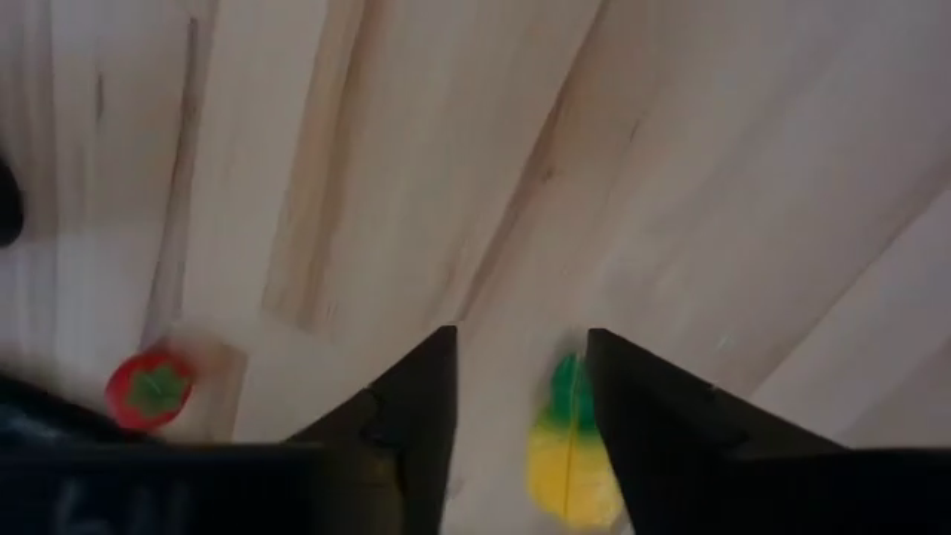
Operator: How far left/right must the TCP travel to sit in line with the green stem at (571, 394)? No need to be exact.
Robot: Best guess: 0.03 meters to the right.
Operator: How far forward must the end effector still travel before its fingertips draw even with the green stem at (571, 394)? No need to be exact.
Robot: 0.08 meters in the pointing direction.
